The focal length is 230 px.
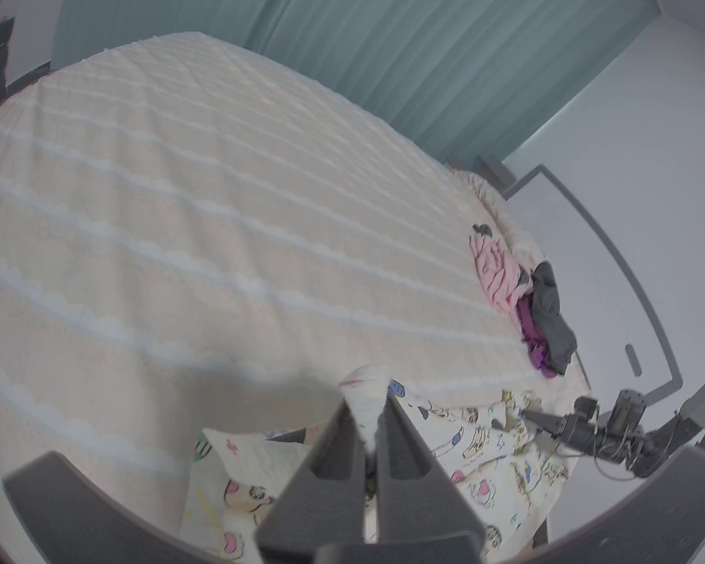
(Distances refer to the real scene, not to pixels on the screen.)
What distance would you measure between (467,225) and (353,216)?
542 mm

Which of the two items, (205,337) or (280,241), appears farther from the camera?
(280,241)

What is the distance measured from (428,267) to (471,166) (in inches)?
62.84

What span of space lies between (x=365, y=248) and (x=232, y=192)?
19.2cm

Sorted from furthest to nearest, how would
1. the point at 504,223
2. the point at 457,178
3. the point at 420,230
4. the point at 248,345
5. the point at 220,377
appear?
the point at 457,178
the point at 504,223
the point at 420,230
the point at 248,345
the point at 220,377

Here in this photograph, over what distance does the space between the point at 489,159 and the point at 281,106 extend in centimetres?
164.1

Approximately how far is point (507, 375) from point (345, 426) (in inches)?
17.57

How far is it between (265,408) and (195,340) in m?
0.074

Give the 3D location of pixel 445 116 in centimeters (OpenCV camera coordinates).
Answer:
(53.8, -98.4, 109.6)

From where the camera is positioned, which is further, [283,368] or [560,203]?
[560,203]

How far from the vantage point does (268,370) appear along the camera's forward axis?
0.578ft

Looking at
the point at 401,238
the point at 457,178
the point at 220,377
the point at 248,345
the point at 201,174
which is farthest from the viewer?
the point at 457,178

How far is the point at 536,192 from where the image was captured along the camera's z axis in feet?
3.711

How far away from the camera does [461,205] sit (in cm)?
80.2

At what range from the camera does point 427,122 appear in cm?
113.4

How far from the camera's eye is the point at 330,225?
0.314m

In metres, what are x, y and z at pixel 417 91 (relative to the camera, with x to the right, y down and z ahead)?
(0.338, -1.043, 0.986)

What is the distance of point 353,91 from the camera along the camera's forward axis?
3.229ft

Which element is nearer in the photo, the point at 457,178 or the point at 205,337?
the point at 205,337

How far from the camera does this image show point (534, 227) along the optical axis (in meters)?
1.119

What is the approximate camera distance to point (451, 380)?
0.281 metres

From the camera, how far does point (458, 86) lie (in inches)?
37.25

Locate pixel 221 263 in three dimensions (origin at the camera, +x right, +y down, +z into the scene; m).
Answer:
(-0.122, -0.017, 0.198)
